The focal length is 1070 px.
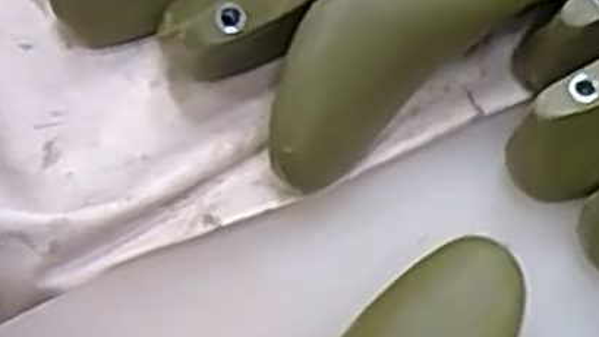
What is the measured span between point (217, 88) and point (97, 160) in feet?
0.276

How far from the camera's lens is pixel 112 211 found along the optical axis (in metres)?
0.623

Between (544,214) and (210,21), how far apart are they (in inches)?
8.71

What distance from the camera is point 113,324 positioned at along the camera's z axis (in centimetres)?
61.5

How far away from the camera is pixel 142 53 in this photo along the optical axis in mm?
691

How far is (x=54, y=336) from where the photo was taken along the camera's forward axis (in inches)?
24.18

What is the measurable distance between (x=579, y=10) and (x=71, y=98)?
31.5cm

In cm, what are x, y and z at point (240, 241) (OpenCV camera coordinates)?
(-3.3, 4.2, 62.7)

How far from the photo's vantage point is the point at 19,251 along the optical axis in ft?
2.023

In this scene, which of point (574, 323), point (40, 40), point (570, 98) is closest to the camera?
point (570, 98)

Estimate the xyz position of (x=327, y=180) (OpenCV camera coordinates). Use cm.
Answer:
(1.7, 0.7, 63.2)

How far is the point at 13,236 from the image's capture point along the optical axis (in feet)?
2.002

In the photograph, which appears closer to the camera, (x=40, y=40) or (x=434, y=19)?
(x=434, y=19)

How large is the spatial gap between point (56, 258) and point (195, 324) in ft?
0.283

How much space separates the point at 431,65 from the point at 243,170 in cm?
12.8

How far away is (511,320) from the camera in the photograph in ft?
1.863

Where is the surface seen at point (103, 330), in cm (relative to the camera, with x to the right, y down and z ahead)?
(-10.8, 9.0, 61.4)

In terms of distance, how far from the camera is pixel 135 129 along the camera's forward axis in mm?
669

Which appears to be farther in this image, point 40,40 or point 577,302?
point 40,40

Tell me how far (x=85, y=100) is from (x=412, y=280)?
242 mm

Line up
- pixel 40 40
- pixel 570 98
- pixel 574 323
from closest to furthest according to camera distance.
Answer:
pixel 570 98 < pixel 574 323 < pixel 40 40

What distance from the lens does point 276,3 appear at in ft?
1.970

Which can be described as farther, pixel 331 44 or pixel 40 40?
pixel 40 40
